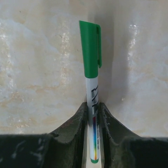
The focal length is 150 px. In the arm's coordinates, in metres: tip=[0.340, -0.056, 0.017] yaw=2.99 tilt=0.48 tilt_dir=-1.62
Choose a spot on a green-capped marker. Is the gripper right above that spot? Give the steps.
Green-capped marker: at (91, 49)
Going straight down, the gripper lands at: (94, 105)
Offset right in the picture ≈ -0.001 m
Offset up in the picture ≈ 0.057 m
Picture right, in the arm's axes = (cos(yaw), sin(yaw)) = (cos(2.99), sin(2.99)) = (-0.989, 0.151)
Picture up, in the arm's axes = (-sin(yaw), cos(yaw)) = (-0.151, -0.989)
Move = offset right * picture right + offset up * picture up = -0.001 * (-0.989, 0.151) + 0.057 * (-0.151, -0.989) = (-0.008, -0.057) m
Goal = tip + move = (0.340, -0.056) + (-0.008, -0.057) = (0.332, -0.113) m
Length of the move = sqrt((-0.008)^2 + (-0.057)^2) = 0.058 m
Lined up (within 0.02 m)? 0.058 >= 0.02, so no
